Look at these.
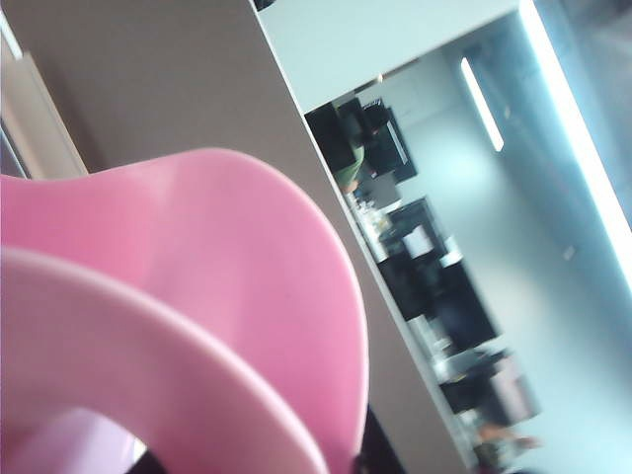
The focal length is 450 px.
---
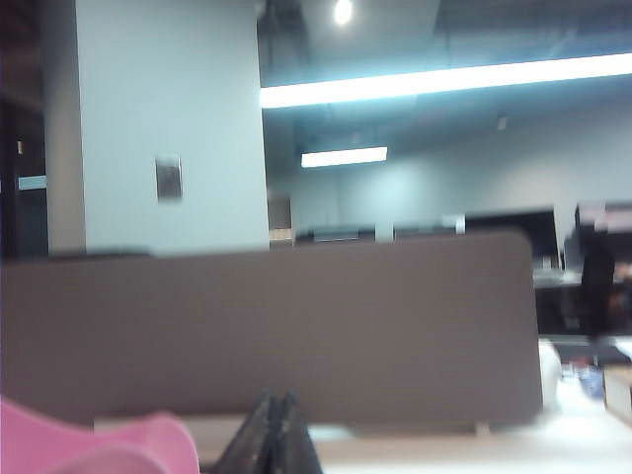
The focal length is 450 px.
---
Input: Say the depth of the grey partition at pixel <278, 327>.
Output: It's 0.8 meters away.
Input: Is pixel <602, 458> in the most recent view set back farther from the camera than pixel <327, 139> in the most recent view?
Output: No
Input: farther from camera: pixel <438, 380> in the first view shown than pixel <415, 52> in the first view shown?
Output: Yes
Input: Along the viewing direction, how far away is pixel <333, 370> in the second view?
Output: 0.8 meters.
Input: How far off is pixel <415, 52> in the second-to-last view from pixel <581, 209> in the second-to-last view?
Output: About 3.0 meters.
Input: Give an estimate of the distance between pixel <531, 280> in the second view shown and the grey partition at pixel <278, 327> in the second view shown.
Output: Around 0.5 meters.
